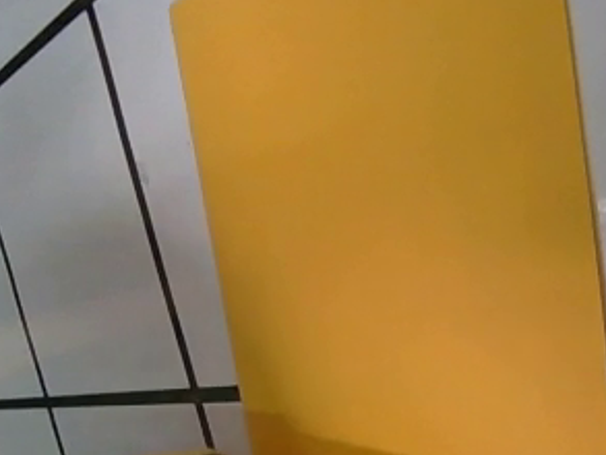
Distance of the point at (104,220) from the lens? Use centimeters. approx. 22.5 centimeters
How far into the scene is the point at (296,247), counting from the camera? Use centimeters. approx. 16.3 centimeters
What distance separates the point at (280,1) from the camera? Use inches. approx. 6.0 inches
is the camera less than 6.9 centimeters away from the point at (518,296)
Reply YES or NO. NO
